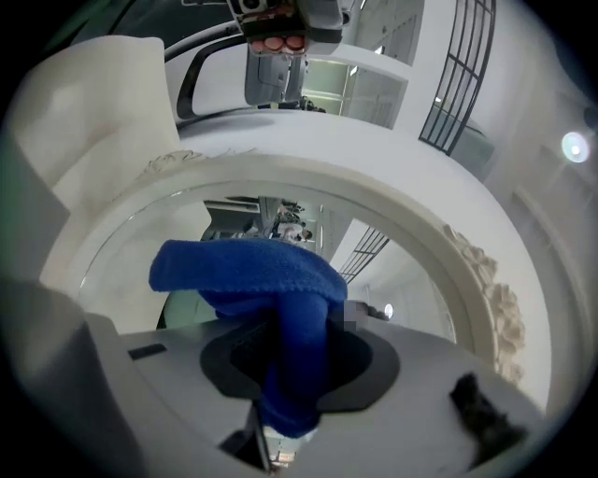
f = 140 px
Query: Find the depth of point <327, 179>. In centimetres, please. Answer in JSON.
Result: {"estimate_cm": 20.7}
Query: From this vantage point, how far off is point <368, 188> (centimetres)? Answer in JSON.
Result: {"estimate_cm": 19.2}
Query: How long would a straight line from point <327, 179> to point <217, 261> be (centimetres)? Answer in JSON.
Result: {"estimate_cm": 18.9}
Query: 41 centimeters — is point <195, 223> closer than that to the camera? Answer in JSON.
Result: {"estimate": false}
